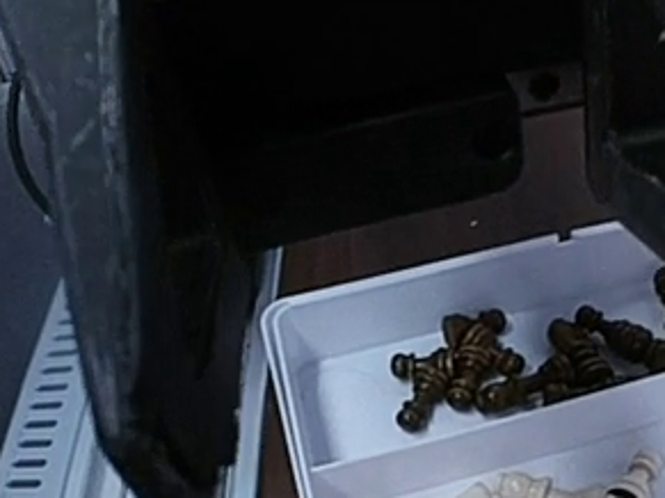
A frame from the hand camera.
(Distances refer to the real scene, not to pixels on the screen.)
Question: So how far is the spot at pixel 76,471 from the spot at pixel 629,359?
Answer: 24.8 cm

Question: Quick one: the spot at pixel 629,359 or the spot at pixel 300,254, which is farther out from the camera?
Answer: The spot at pixel 300,254

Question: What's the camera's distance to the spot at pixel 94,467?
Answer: 32.3 cm

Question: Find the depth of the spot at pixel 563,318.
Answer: 34.0 cm

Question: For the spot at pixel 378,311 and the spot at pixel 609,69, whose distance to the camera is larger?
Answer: The spot at pixel 378,311

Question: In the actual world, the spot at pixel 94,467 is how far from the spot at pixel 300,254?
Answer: 15.4 cm

